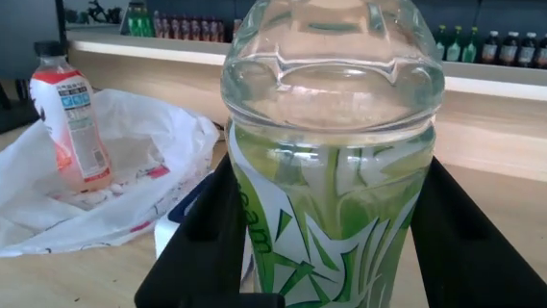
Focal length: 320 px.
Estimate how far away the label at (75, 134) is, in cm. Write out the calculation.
True size ≈ 15.2 cm
Opposite edges: (55, 73), (90, 180)
Size in the image = √((90 − 55)² + (180 − 73)²) = 113 px
Depth = focal length × true size / size in the image = 320 × 15.2 / 113 = 43.0 cm
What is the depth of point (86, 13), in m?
3.17
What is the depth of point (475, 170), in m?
0.56
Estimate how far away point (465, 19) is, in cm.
176.5
